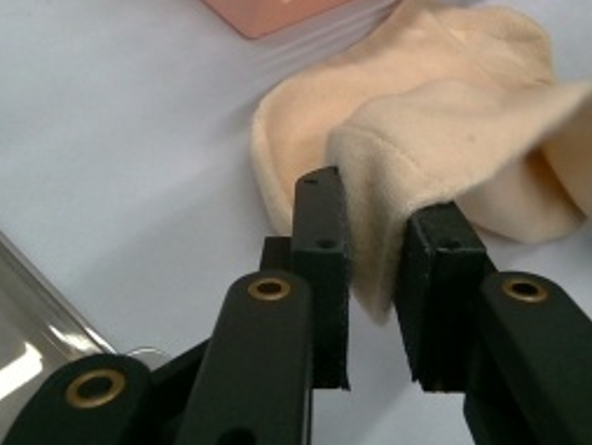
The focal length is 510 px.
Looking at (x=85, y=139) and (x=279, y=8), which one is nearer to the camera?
(x=85, y=139)

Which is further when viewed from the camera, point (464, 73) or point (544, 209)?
point (464, 73)

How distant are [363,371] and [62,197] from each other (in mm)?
93

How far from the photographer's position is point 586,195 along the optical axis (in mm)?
177

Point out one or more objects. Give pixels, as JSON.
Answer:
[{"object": "fabric", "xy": [450, 144]}]

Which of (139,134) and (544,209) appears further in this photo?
(544,209)

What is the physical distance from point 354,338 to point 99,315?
0.066 m

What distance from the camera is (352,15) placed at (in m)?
0.228

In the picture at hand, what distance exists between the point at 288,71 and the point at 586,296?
0.137 meters

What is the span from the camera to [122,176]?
146 mm

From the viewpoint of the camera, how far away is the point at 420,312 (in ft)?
0.264

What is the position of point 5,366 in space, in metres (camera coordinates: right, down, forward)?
(-0.061, 0.030, 0.109)

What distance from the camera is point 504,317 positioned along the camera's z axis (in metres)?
0.066

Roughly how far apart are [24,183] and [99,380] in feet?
0.305

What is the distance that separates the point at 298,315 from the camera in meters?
0.068

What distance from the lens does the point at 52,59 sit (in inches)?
6.33

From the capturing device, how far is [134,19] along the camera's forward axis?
18.3 centimetres

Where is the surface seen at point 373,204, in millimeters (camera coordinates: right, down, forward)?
(15, -4, 99)
